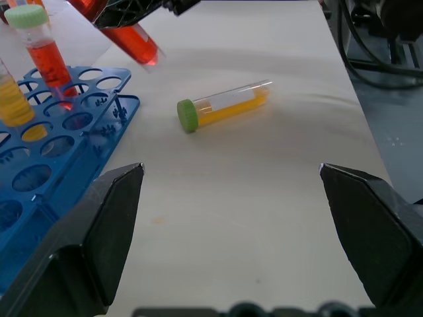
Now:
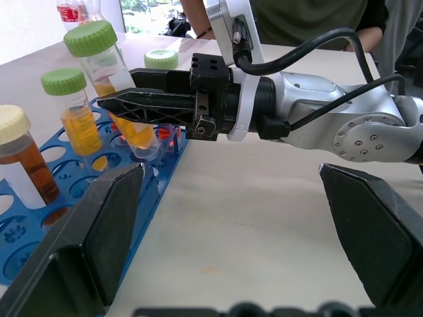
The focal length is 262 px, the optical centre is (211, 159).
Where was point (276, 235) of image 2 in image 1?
[232, 188]
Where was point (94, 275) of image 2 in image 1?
on the gripper
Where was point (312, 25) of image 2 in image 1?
out of view
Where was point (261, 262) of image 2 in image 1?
[218, 215]
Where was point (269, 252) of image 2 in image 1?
[226, 205]
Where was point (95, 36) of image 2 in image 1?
out of view
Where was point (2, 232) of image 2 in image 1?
out of view
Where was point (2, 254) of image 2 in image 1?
out of view
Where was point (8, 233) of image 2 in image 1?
out of view
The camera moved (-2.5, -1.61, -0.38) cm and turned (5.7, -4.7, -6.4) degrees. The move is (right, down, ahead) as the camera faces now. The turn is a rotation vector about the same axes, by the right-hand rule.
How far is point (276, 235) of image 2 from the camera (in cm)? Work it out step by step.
In image 1: (232, 188)
Lens distortion: small
With the camera's turn undone = (232, 188) rotated by (-5.7, 4.7, 6.4) degrees = (249, 219)
Disparity in x = 249 - 276 = -27 px
Pixels from centre = 249 - 211 = 38 px
Depth = (focal length * move right - pixels from centre * move ahead) / disparity = (262 * (-2.5) - 38 * (-0.38)) / (-27) = (-655 - (-14.44)) / (-27) = -640.56 / (-27) = 23.7 cm
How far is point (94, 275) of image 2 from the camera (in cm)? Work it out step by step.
In image 1: it moves with the camera, so can't triangulate
Estimated depth ~ 6.2 cm
